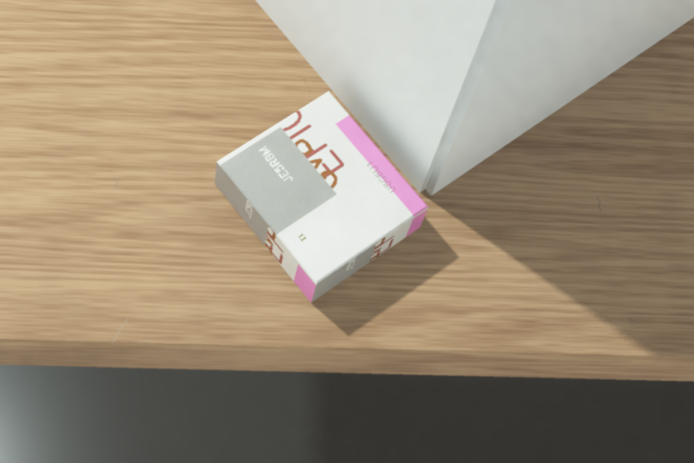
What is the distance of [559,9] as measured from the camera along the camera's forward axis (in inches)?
22.96

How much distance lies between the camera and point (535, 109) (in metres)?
0.68

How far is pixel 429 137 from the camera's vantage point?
0.64m

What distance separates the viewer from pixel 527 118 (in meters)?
0.69

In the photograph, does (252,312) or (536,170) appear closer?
(252,312)

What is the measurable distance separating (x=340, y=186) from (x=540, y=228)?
0.332 ft

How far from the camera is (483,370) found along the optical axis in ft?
2.20

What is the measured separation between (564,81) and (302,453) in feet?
2.70

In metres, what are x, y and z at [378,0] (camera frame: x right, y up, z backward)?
(0.013, 0.098, -0.611)

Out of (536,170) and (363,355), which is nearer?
(363,355)

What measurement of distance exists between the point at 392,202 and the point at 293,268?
5.4 cm

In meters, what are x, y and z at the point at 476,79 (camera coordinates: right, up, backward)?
(0.053, 0.062, -0.587)

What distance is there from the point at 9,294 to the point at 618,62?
0.32m

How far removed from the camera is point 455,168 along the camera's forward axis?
673 mm

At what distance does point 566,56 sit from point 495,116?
0.04 meters

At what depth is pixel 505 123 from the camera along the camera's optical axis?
66.7 cm

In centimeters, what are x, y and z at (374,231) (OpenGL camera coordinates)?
(1.2, 0.0, -64.5)

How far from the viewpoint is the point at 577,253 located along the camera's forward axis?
0.68 m

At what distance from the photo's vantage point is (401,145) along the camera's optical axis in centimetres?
67.0

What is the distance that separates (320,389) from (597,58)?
830 mm
